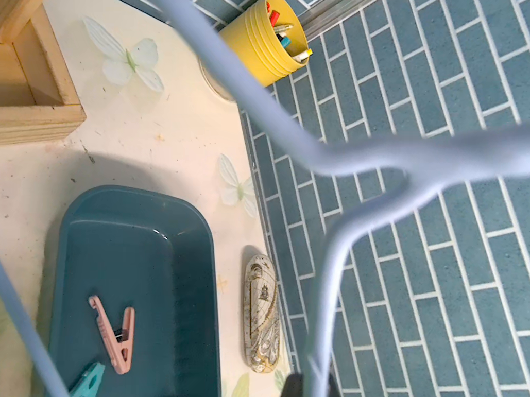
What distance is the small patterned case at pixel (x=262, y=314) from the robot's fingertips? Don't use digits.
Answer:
seventeen inches
